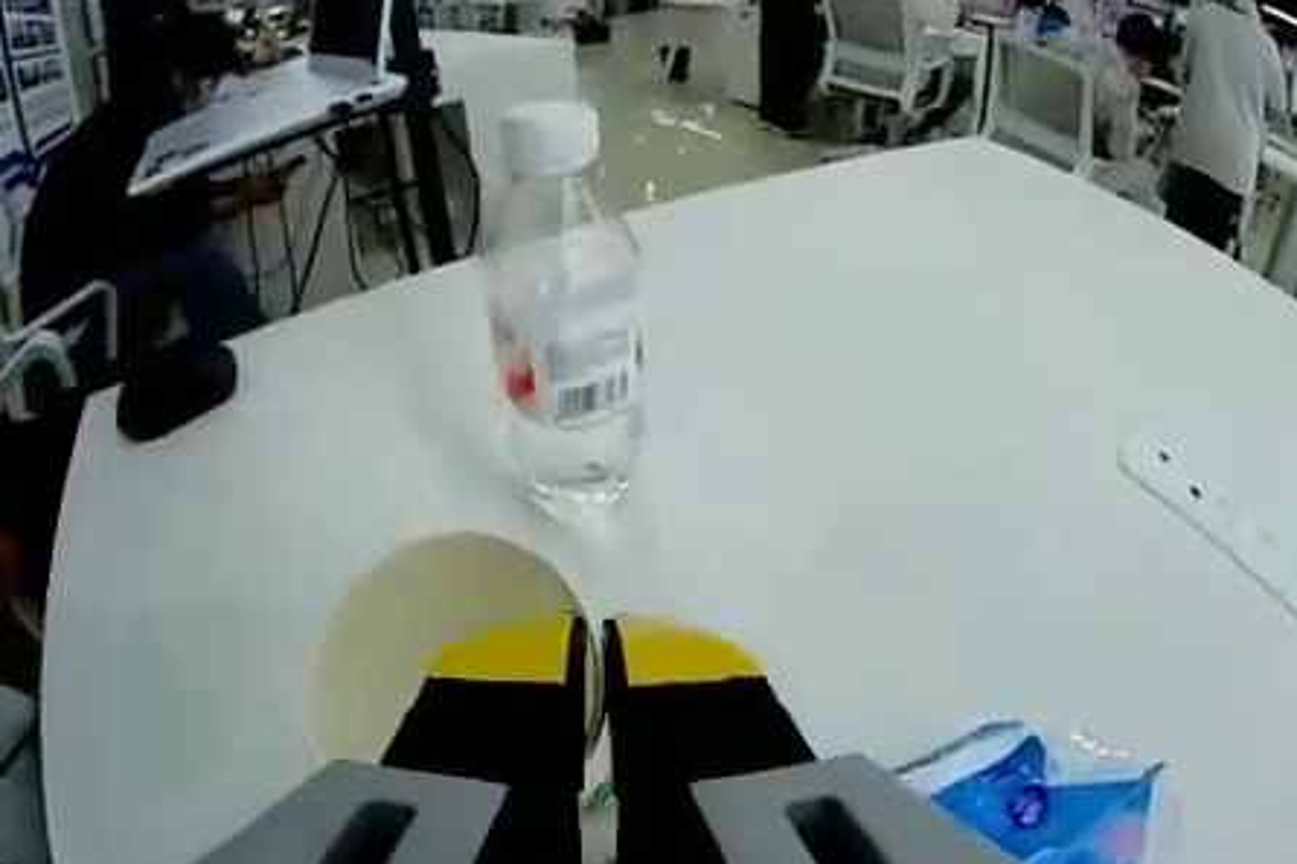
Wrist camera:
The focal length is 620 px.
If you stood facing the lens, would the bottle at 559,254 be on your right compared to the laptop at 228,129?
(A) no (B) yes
(A) no
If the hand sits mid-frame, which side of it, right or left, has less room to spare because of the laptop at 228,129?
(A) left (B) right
(A) left
